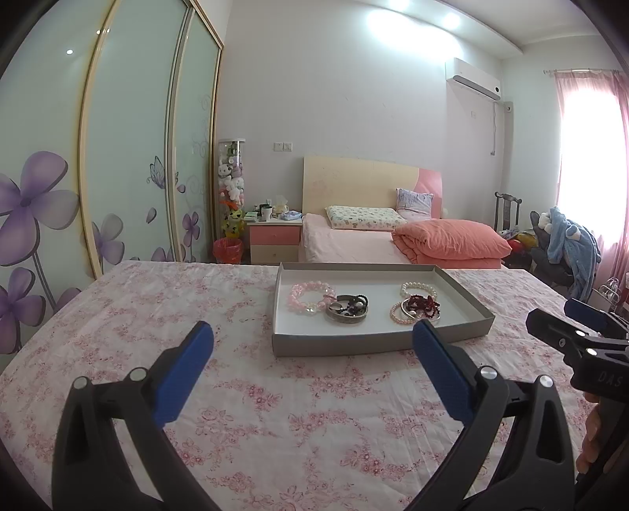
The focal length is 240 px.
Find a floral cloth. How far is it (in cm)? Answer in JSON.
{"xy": [274, 413], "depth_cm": 19.2}
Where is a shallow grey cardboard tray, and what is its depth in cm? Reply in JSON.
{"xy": [376, 342], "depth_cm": 26.6}
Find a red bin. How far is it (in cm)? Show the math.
Location: (227, 251)
Opposite edges: (212, 249), (243, 251)
Apparent span = sqrt((243 - 212)**2 + (251 - 249)**2) = 31 px
Actual span ~ 26.6 cm
Distance from the camera = focal length * actual span / apparent span = 240 * 26.6 / 31 = 205.9 cm
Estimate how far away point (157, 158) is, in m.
1.13
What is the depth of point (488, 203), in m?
2.49
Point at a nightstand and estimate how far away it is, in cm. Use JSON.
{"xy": [273, 240], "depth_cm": 204.6}
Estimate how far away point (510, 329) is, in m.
0.30
